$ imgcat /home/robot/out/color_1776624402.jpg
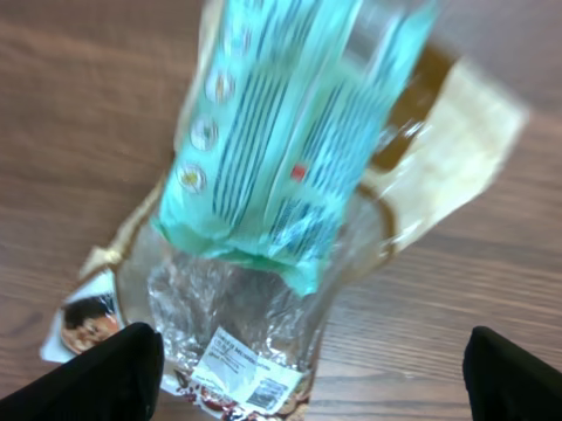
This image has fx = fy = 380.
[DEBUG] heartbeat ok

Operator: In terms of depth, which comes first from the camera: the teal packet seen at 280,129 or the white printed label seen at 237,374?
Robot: the teal packet
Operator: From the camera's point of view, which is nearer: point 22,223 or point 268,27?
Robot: point 268,27
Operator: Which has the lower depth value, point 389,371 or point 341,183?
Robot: point 341,183
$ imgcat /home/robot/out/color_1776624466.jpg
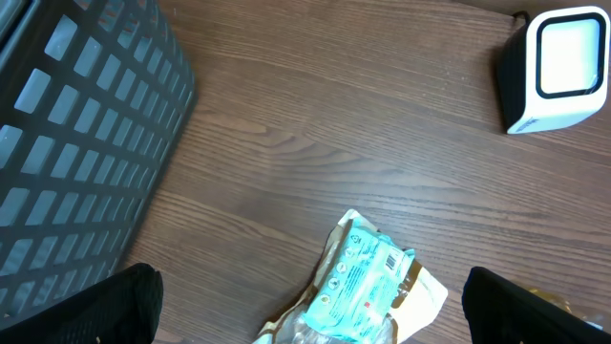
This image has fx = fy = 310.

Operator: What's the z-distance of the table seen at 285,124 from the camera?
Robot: 16.4 inches
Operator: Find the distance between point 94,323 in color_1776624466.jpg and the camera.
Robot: 2.7 inches
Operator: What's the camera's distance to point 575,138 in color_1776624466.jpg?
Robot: 15.6 inches
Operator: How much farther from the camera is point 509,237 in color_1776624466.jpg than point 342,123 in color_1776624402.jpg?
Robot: 9.4 inches
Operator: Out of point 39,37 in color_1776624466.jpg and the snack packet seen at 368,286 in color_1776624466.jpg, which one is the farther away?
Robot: the snack packet seen at 368,286 in color_1776624466.jpg
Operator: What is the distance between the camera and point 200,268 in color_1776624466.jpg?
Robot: 15.4 inches
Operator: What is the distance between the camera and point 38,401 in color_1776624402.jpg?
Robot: 2.4 inches
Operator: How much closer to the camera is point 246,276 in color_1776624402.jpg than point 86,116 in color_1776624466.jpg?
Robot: 2.0 inches
